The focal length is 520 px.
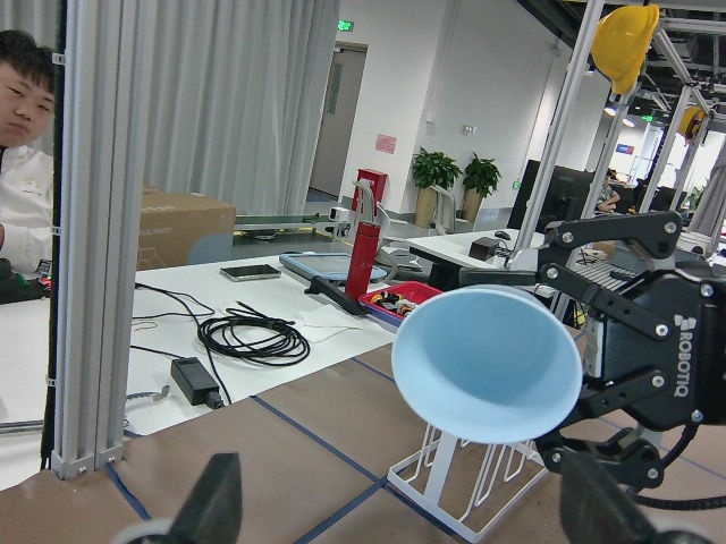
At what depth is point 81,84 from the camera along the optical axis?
0.426 meters

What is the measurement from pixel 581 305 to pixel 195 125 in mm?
4001

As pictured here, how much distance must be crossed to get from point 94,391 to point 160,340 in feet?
1.673

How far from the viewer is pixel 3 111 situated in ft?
4.120

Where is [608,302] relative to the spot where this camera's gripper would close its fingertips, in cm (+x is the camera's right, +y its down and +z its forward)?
(11.4, -4.2, 11.4)

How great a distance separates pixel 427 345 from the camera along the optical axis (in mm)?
283

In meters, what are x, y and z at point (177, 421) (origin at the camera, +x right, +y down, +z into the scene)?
(-0.289, 0.228, 0.796)

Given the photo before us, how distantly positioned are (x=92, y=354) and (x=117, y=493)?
0.500ft

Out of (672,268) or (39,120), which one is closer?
(672,268)

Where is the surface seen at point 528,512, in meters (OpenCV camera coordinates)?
(0.201, 0.303, 0.656)

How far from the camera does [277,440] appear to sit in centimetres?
68.4

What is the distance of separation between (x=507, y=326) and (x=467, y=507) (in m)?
0.448

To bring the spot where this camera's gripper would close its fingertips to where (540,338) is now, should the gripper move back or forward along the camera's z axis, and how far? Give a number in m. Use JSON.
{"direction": "forward", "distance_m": 0.104}

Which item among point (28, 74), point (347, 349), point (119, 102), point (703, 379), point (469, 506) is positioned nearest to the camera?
point (703, 379)

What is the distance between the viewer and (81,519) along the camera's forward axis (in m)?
0.502

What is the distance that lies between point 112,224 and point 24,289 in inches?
29.00

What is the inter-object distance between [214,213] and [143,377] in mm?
2492

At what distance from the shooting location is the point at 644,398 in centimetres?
27.5

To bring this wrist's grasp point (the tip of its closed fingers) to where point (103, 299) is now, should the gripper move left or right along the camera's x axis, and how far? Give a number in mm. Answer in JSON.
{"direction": "left", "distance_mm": 265}

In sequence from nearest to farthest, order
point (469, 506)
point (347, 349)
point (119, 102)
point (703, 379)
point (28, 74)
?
point (703, 379), point (119, 102), point (469, 506), point (347, 349), point (28, 74)

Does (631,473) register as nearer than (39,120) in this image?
Yes

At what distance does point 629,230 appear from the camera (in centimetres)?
27.9

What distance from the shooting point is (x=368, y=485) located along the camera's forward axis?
0.641m

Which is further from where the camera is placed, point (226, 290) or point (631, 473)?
point (226, 290)

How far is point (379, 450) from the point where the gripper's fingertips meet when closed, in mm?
579

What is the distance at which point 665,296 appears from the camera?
0.892ft

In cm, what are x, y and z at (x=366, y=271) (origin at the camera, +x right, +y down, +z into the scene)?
(-0.2, 0.0, 145.1)
